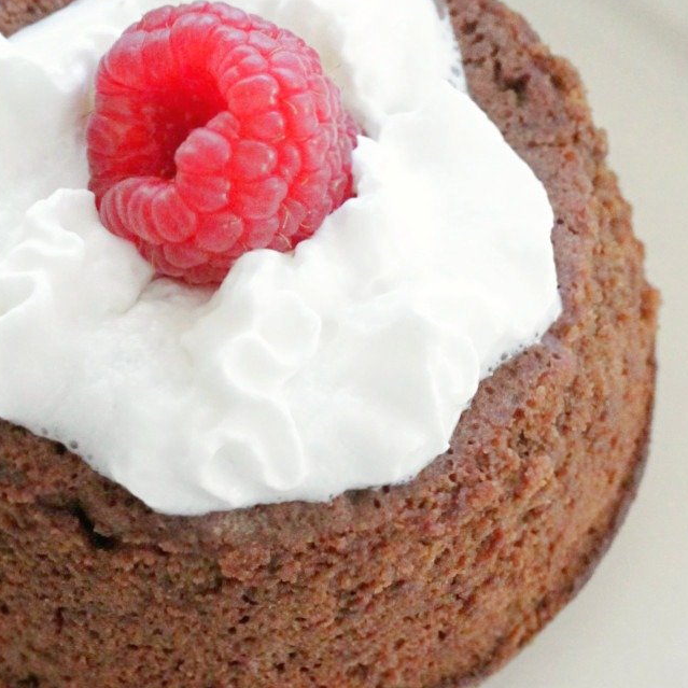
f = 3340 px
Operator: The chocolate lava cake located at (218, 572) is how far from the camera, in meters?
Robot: Around 0.290 m.
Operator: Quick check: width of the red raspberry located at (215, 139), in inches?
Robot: Probably around 0.9 in.
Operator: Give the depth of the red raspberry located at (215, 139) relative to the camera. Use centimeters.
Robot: I'd say 28.3 cm.
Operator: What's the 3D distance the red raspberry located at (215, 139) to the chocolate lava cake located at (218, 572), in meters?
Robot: That's roughly 0.039 m.
